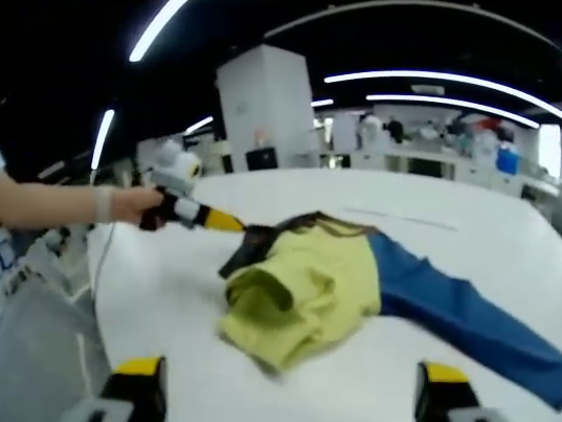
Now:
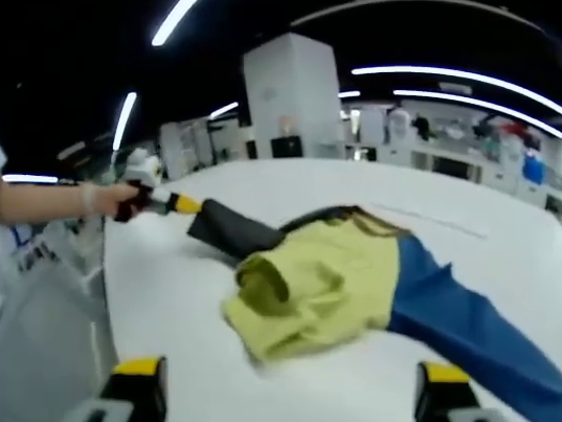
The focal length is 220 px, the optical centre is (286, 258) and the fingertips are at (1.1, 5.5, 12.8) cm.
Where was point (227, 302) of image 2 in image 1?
[221, 320]
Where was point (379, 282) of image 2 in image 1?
[363, 280]
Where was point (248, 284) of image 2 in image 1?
[241, 299]
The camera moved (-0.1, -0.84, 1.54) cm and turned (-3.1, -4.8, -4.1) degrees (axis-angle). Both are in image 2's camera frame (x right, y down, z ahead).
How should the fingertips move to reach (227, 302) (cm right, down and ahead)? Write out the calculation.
Match in image 1: (221, 320)
Lens distortion: too large to triangulate
Depth ≈ 26.0 cm
Right of the camera ≈ -7.3 cm
Down from the camera ≈ 5.4 cm
From the fingertips = (right, down, depth) - fingertips = (-7.3, 5.4, 26.0) - (1.1, 5.5, 12.8) = (-8.4, -0.1, 13.2) cm
Would closing now pinch that exact spot? no
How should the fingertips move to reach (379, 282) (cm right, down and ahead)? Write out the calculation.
Match in image 1: (363, 280)
Lens distortion: small
Corrected for the turn = (363, 280) rotated by (3.1, 4.8, 4.1) degrees = (383, 275)
Disparity in y = 275 - 282 = -7 px, too small to triangulate
Depth ≈ 26.1 cm
Right of the camera ≈ 11.7 cm
Down from the camera ≈ 3.1 cm
From the fingertips = (right, down, depth) - fingertips = (11.7, 3.1, 26.1) - (1.1, 5.5, 12.8) = (10.6, -2.4, 13.3) cm
Would closing now pinch that exact spot? no
